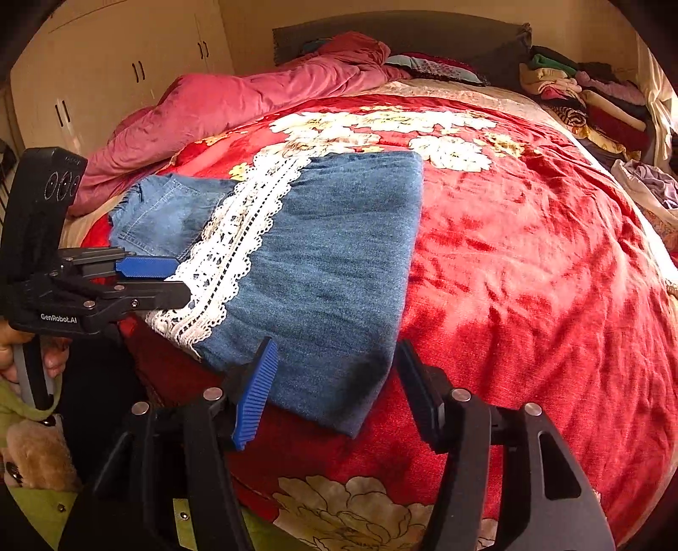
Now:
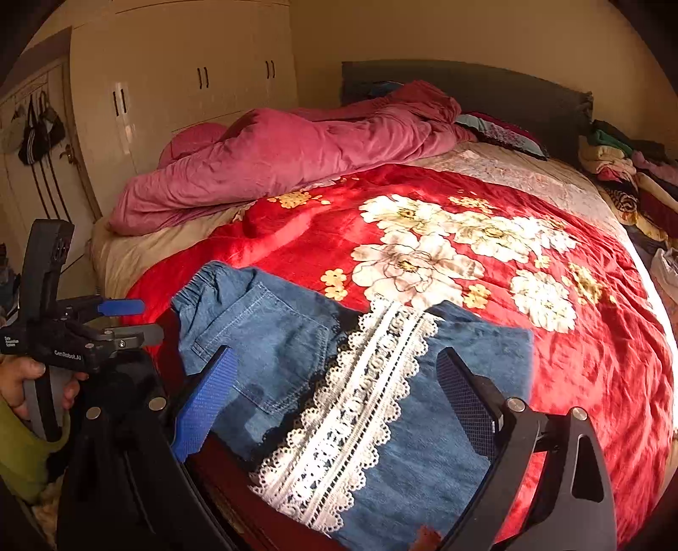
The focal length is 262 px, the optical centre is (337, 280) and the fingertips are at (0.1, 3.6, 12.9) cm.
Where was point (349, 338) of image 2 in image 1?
[235, 188]
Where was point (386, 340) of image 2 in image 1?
[264, 178]
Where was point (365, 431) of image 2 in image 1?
[240, 245]
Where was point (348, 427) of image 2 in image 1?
[226, 246]
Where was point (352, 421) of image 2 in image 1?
[229, 241]
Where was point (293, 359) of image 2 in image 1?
[193, 219]
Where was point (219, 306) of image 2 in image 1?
[141, 203]
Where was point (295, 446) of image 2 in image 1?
[180, 271]
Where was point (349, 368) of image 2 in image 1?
[230, 204]
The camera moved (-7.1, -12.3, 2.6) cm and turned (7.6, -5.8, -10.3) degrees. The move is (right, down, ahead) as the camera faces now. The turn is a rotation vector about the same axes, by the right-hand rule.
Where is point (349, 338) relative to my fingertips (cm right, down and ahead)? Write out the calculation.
Same point in image 1: (235, 188)
Lens distortion: too large to triangulate
Depth by eye: about 22.1 cm
Right of the camera = (x - centre x) * depth / focal length = (349 - 337) * 22.1 / 262 = 1.0 cm
Down from the camera = (y - centre y) * depth / focal length = (338 - 280) * 22.1 / 262 = 4.9 cm
From the fingertips = (right, down, depth) - fingertips = (1.0, 4.9, 22.1) - (0.1, 3.6, 12.9) = (0.9, 1.3, 9.2) cm
Would the fingertips close on that exact spot? no
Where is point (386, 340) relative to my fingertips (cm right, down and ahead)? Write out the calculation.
Same point in image 1: (264, 178)
Lens distortion: too large to triangulate
Depth by eye: about 21.4 cm
Right of the camera: about 4.2 cm
Down from the camera: about 5.0 cm
From the fingertips = (right, down, depth) - fingertips = (4.2, 5.0, 21.4) - (0.1, 3.6, 12.9) = (4.1, 1.4, 8.5) cm
Would the fingertips close on that exact spot? no
